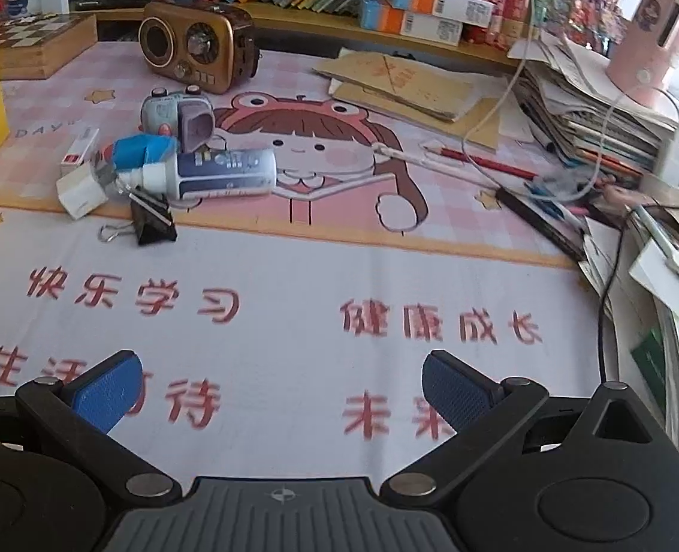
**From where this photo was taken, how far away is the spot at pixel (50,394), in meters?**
0.074 m

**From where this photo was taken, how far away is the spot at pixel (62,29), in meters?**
0.425 m

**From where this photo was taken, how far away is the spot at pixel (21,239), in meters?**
0.250 m

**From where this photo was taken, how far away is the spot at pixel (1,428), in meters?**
0.066 m

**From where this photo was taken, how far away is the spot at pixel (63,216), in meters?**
0.272 m

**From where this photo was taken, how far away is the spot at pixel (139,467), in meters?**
0.057 m

